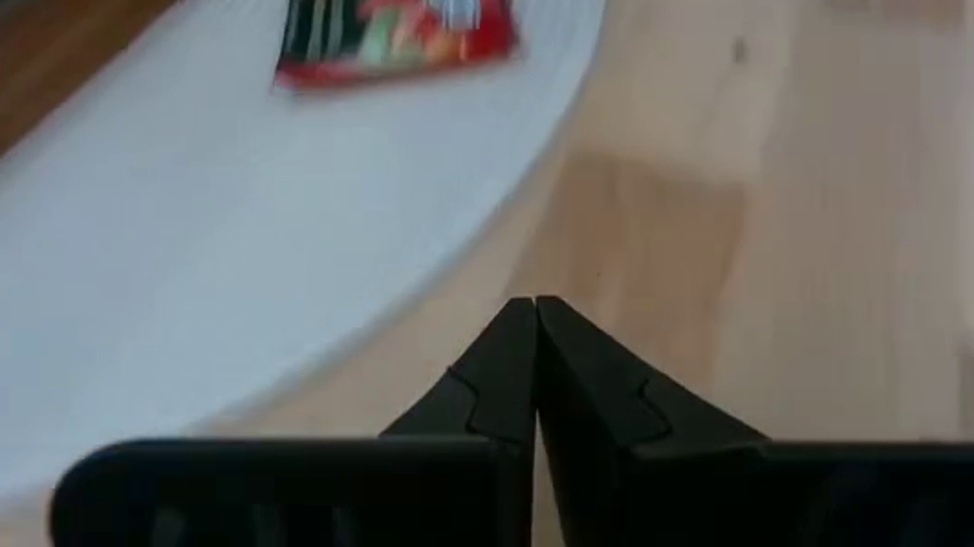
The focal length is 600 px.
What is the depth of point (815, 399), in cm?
12.0
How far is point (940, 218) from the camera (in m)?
0.140
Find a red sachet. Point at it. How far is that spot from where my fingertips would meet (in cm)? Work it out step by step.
Where the fingertips would meet: pixel (539, 326), depth: about 11.0 cm
Red sachet: pixel (409, 15), depth: about 21.2 cm
Ahead = object depth - fingertip depth = 21.2 - 11.0 = 10.2 cm
Right of the fingertips: about -3.7 cm
Down from the fingertips: about -9.3 cm
Straight-line distance = sqrt(ahead^2 + right^2 + down^2) = sqrt(10.2^2 + (-3.7)^2 + (-9.3)^2) = 14.3 cm
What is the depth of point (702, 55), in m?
0.183
